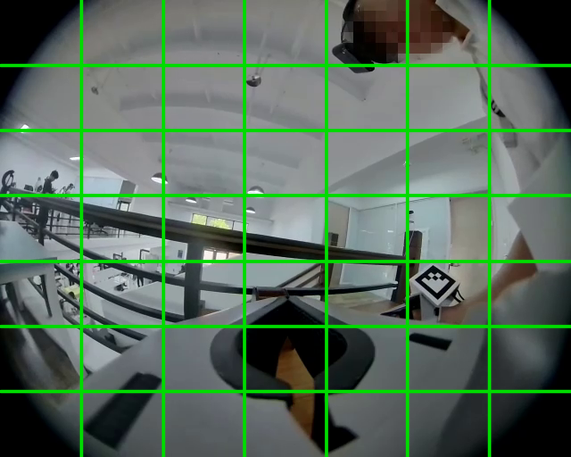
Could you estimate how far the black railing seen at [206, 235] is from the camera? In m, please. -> The depth is 0.46 metres.
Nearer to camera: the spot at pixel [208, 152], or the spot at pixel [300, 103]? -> The spot at pixel [300, 103] is nearer the lens.
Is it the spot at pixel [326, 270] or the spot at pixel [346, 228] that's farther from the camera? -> The spot at pixel [346, 228] is more distant.
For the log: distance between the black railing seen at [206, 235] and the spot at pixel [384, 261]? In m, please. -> Around 1.07 metres.
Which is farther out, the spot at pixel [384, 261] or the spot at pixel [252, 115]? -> The spot at pixel [252, 115], I'd say.
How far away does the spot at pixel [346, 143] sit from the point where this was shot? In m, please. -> Estimated at 2.10 metres.
